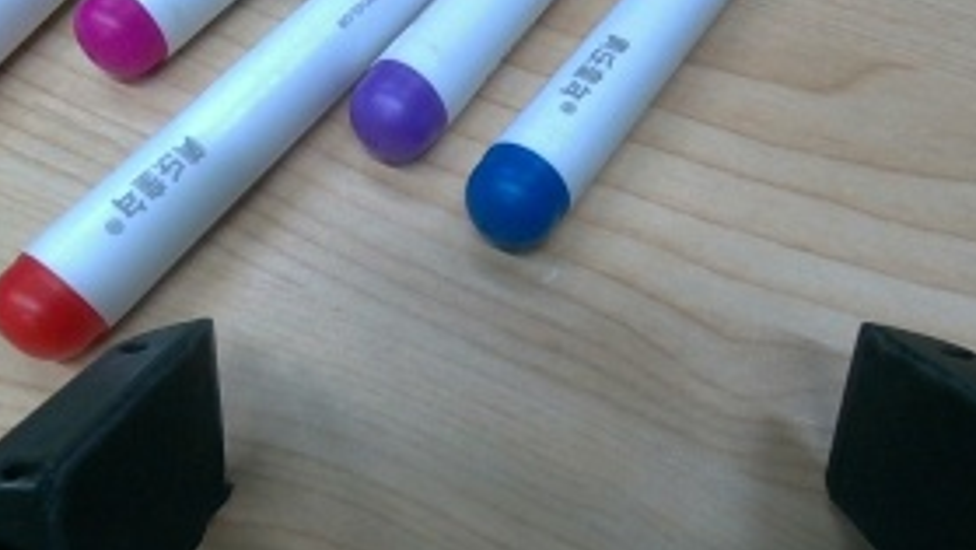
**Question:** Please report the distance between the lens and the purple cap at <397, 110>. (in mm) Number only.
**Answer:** 115

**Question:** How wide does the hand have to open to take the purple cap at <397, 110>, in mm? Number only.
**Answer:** 14

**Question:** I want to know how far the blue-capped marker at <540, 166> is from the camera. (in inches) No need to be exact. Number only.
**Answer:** 4

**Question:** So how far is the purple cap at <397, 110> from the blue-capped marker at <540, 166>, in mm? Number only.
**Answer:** 25

